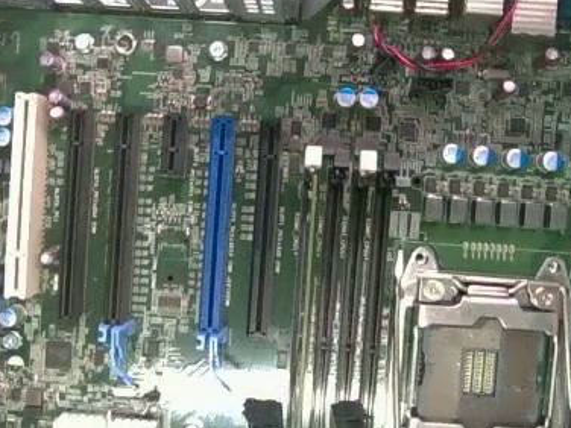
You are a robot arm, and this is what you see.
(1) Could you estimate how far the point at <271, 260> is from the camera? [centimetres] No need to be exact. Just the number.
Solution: 26
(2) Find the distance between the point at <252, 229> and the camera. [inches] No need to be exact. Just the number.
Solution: 10
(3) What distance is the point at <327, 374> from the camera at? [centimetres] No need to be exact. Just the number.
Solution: 26
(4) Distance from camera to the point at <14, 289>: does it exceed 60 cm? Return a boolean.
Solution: False
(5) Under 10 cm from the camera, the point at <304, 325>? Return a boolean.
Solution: False
